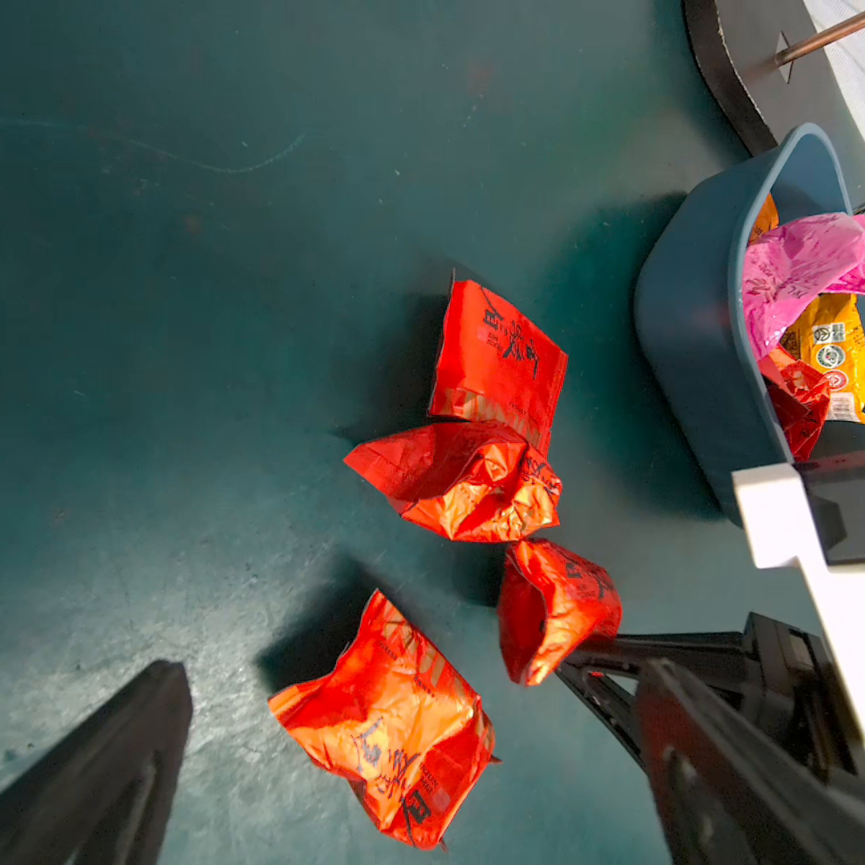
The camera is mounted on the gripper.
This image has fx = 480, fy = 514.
Of two statements, 'the pink bag at 822,254 is left of the centre' and 'the pink bag at 822,254 is right of the centre', which is true, the first or the second? -> the second
If each half of the frame held a separate inventory, which half's inventory, left or right, would contain the pink bag at 822,254? -> right
